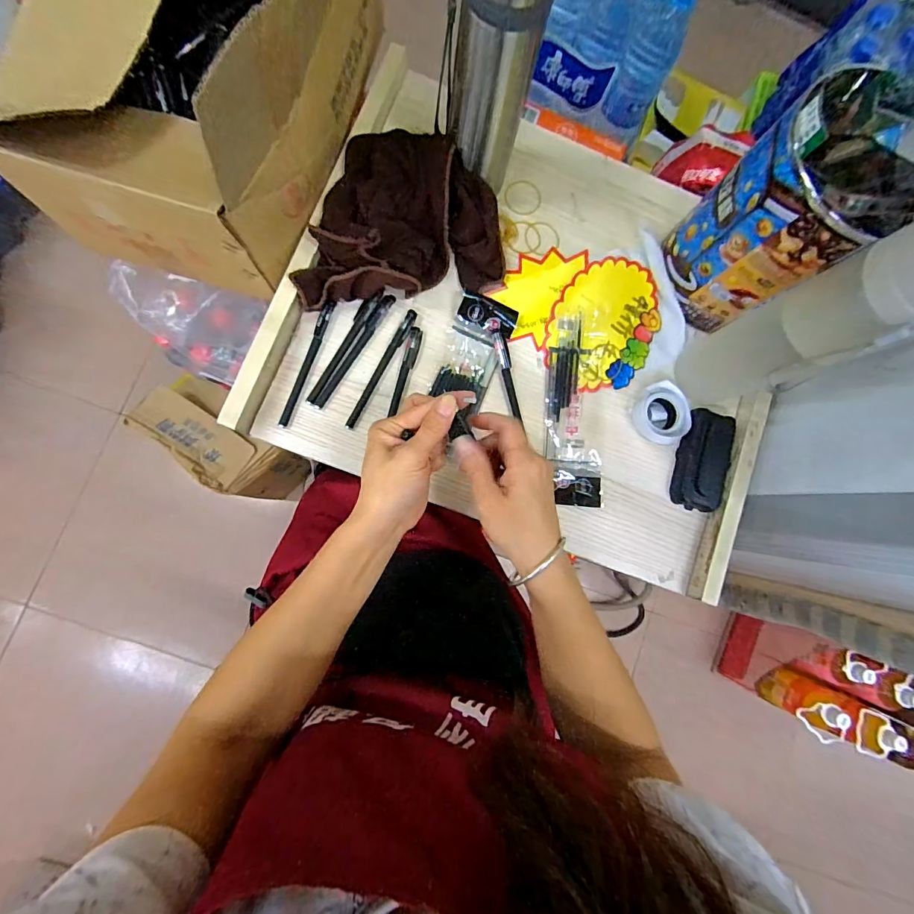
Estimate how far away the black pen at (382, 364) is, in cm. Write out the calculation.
Edges: (414, 311), (346, 427)
Actual size across the line of sight ≈ 14.2 cm
Apparent size = √((414 − 346)² + (427 − 311)²) = 134 px
Focal length ≈ 430 px
Distance from the camera = focal length × actual size / apparent size = 430 × 14.2 / 134 = 45.6 cm
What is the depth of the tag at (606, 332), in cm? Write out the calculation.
Edges: (608, 256), (607, 388)
Actual size across the line of sight ≈ 14.7 cm
Apparent size = √((608 − 607)² + (388 − 256)²) = 132 px
Distance from the camera = focal length × actual size / apparent size = 430 × 14.7 / 132 = 47.9 cm
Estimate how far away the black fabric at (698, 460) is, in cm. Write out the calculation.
Edges: (714, 411), (690, 510)
Actual size across the line of sight ≈ 11.2 cm
Apparent size = √((714 − 690)² + (510 − 411)²) = 102 px
Distance from the camera = focal length × actual size / apparent size = 430 × 11.2 / 102 = 47.2 cm
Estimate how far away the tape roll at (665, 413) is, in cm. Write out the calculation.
Edges: (661, 380), (661, 445)
Actual size across the line of sight ≈ 7.1 cm
Apparent size = 445 − 380 = 65 px
Distance from the camera = focal length × actual size / apparent size = 430 × 7.1 / 65 = 47.0 cm
